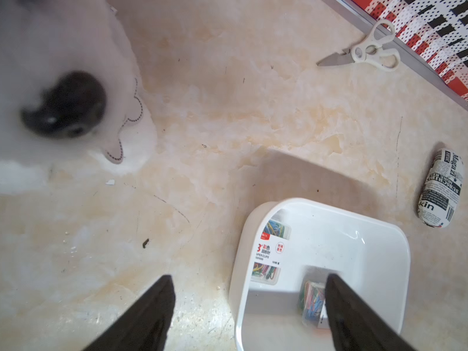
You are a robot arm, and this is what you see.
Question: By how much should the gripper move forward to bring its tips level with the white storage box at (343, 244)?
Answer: 16.4 cm

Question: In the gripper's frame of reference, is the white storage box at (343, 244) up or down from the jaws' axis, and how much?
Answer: down by 14.1 cm

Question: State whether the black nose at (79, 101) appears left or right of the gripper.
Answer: left

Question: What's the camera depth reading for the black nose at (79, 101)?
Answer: 5.7 cm

